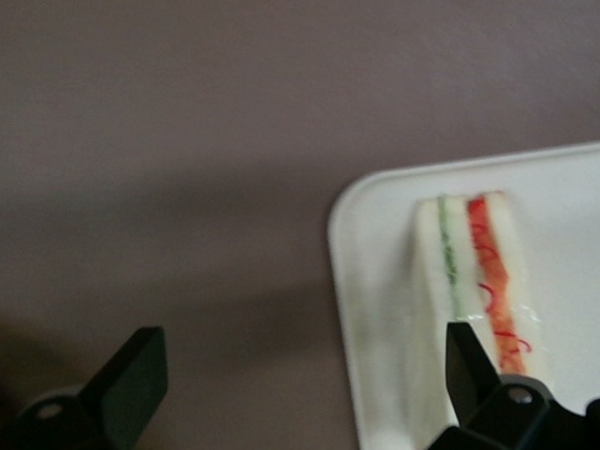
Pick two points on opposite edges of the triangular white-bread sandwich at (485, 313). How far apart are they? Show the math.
Real size ≈ 6.8 cm
Edges: (412, 327), (530, 306)
Apparent size = sqrt((530 - 412)^2 + (327 - 306)^2) = 120 px
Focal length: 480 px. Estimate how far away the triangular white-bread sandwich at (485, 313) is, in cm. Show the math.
Depth = focal length * real size / apparent size = 480 * 6.8 / 120 = 27.2 cm
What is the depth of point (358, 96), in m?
0.269
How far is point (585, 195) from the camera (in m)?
0.278
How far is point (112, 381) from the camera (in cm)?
11.3
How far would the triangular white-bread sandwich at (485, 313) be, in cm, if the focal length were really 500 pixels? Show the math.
Depth = focal length * real size / apparent size = 500 * 6.8 / 120 = 28.3 cm
